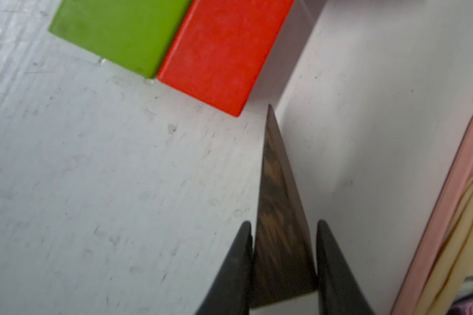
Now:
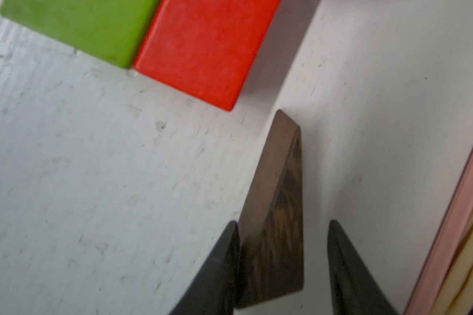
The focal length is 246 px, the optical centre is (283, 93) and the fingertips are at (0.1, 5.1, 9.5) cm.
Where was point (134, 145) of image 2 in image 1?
[148, 146]
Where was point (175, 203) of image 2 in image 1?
[182, 200]
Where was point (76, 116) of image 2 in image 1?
[97, 119]
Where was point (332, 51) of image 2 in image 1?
[327, 65]
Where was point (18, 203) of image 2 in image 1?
[42, 195]
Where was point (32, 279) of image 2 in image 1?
[50, 266]
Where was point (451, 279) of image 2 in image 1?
[433, 279]
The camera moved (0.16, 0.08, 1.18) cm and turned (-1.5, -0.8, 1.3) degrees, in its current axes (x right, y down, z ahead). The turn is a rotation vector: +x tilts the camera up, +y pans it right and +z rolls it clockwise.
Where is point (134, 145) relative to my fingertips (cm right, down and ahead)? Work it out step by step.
Same point in image 1: (148, 146)
Lens distortion: small
Corrected for the turn = (148, 146) rotated by (1.5, 0.8, -1.3) degrees = (154, 142)
Disparity in x = 154 - 134 = 20 px
Pixels from centre = 154 - 283 = -129 px
Depth = (focal length * move right - pixels from centre * move ahead) / disparity = (246 * 0.16 - (-129) * 1.18) / 20 = (39.36 - (-152.22)) / 20 = 191.58 / 20 = 9.6 cm
Right of the camera = (x - centre x) * depth / focal length = (134 - 283) * 9.6 / 246 = -5.8 cm
Down from the camera = (y - centre y) * depth / focal length = (145 - 93) * 9.6 / 246 = 2.0 cm
From the fingertips = (right, down, depth) - fingertips = (-5.8, 2.0, 9.6) - (0.1, 5.1, 9.5) = (-5.9, -3.1, 0.1) cm
Between the fingers? no
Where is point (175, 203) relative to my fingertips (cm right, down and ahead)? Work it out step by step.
Same point in image 1: (182, 200)
Lens distortion: small
Corrected for the turn = (182, 200) rotated by (1.5, 0.8, -1.3) degrees = (189, 194)
Disparity in x = 189 - 175 = 14 px
Pixels from centre = 189 - 283 = -94 px
Depth = (focal length * move right - pixels from centre * move ahead) / disparity = (246 * 0.16 - (-94) * 1.18) / 14 = (39.36 - (-110.92)) / 14 = 150.28 / 14 = 10.7 cm
Right of the camera ≈ -4.7 cm
Down from the camera ≈ 4.5 cm
From the fingertips = (right, down, depth) - fingertips = (-4.7, 4.5, 10.7) - (0.1, 5.1, 9.5) = (-4.8, -0.6, 1.2) cm
Between the fingers? maybe
